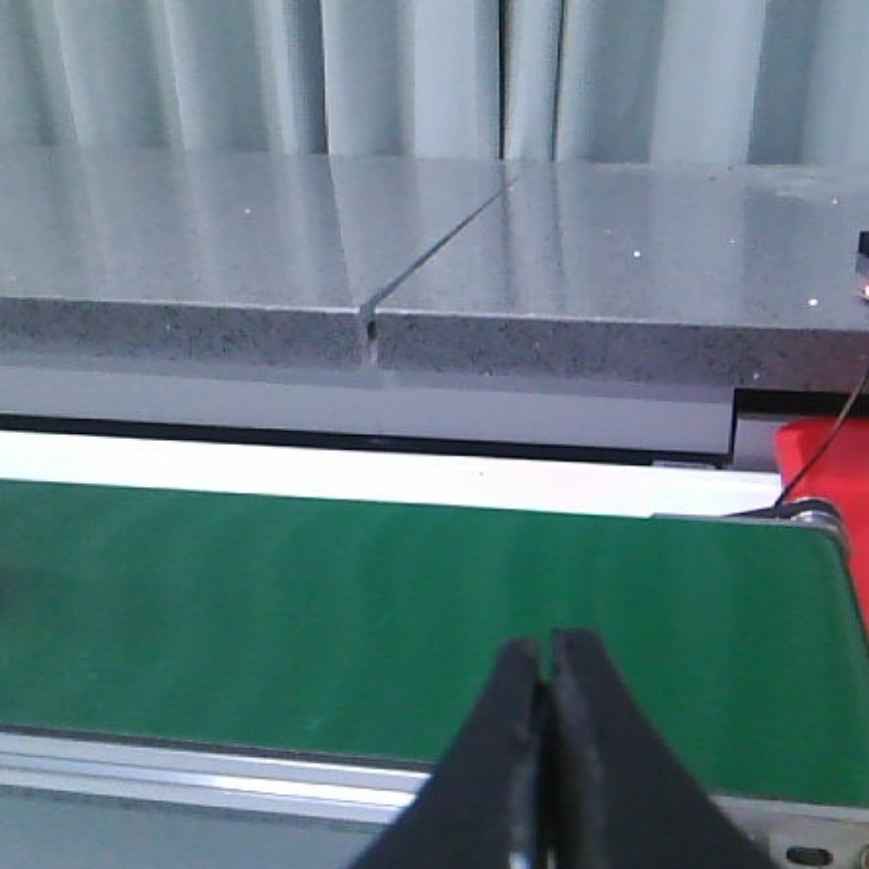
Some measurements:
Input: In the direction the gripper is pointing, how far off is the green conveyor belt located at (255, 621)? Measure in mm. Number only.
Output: 193
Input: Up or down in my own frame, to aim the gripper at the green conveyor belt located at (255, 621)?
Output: down
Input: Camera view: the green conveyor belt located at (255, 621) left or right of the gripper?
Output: left
